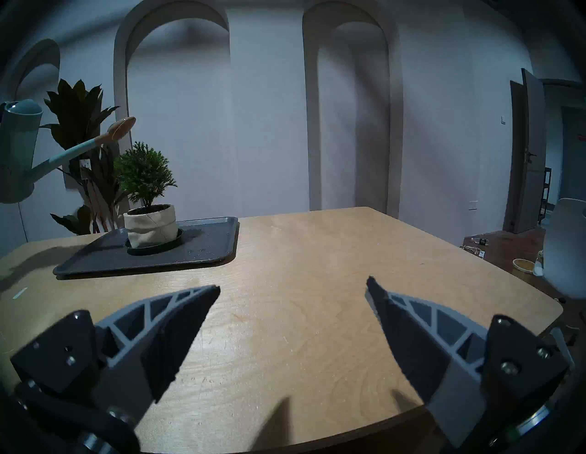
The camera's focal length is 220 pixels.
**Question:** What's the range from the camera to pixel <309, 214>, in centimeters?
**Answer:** Seen from the camera, pixel <309, 214> lies at a depth of 63.9 cm.

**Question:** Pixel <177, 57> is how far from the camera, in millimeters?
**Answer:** The range from the camera to pixel <177, 57> is 1428 mm.

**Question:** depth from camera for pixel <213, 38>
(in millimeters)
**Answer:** Pixel <213, 38> sits 1439 mm from the camera.

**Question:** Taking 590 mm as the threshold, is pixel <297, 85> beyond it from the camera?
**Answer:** yes

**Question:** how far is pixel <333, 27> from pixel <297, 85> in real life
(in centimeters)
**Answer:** The actual distance between pixel <297, 85> and pixel <333, 27> is close to 70.5 cm.

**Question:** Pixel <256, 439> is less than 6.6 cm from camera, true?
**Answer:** no

